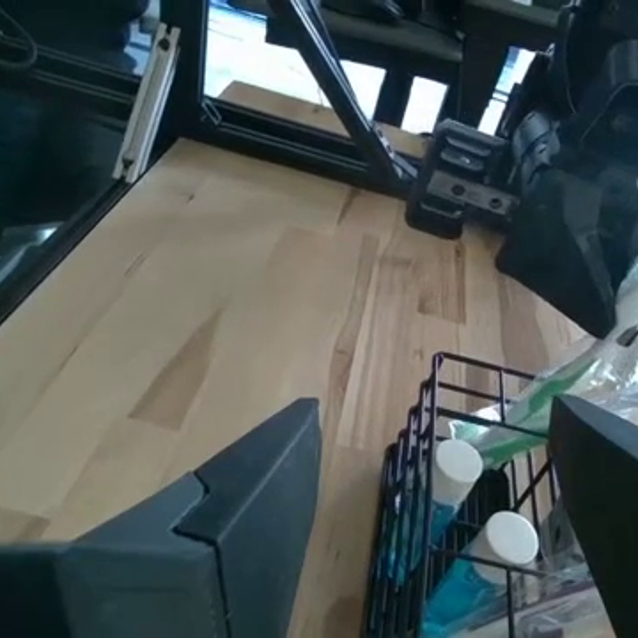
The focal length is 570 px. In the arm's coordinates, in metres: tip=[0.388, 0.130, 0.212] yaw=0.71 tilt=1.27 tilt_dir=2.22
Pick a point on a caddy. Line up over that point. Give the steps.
Caddy: at (459, 479)
Going straight down, the gripper lands: below the image
Error right in the image ≈ 0.045 m
Error up in the image ≈ 0.076 m
Image right, in the arm's axes = (cos(yaw), sin(yaw)) = (cos(0.71), sin(0.71)) = (0.758, 0.652)
Image up, in the arm's axes = (-sin(yaw), cos(yaw)) = (-0.652, 0.758)
Move = error right × image right + error up × image up = 0.045 × (0.758, 0.652) + 0.076 × (-0.652, 0.758) = (-0.015, 0.087) m
New position = tip + move = (0.388, 0.130) + (-0.015, 0.087) = (0.373, 0.217) m
Distance to move = √((-0.015)² + 0.087²) = 0.088 m
Lined up to begin with (within 0.02 m)? 0.088 ≥ 0.02, so no
